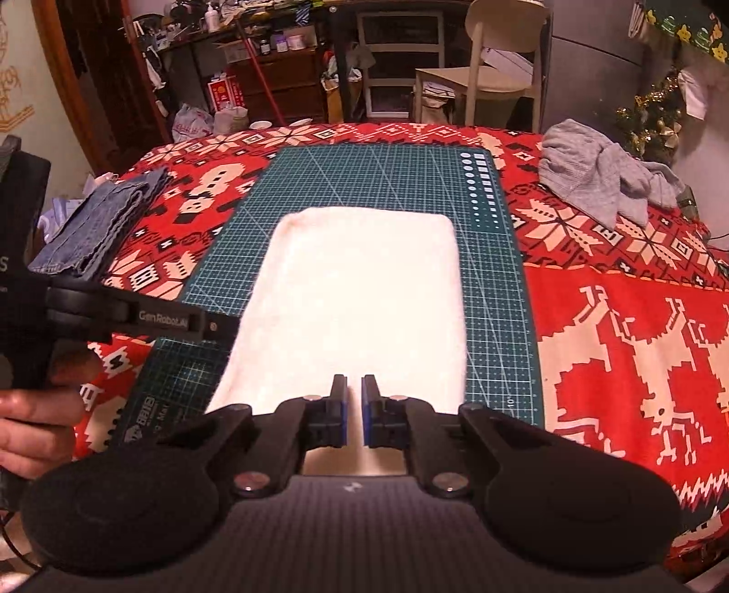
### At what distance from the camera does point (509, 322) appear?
23.2 cm

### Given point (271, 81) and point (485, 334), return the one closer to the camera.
point (485, 334)

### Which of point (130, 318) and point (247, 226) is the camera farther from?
point (247, 226)

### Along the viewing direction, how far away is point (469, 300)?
25.0 cm

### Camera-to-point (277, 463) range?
6.1 cm

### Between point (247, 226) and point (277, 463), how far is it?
31.7 cm

